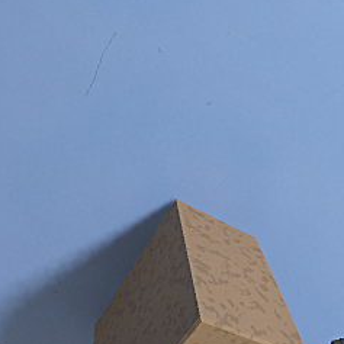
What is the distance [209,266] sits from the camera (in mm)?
117

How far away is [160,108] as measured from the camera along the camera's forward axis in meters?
0.136

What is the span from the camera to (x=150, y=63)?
0.130 metres

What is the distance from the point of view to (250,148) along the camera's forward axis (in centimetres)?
14.4

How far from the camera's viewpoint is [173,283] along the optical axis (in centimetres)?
11.5

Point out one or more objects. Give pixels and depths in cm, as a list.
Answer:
- box (187, 343): 9.5 cm

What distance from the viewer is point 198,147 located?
0.466 feet
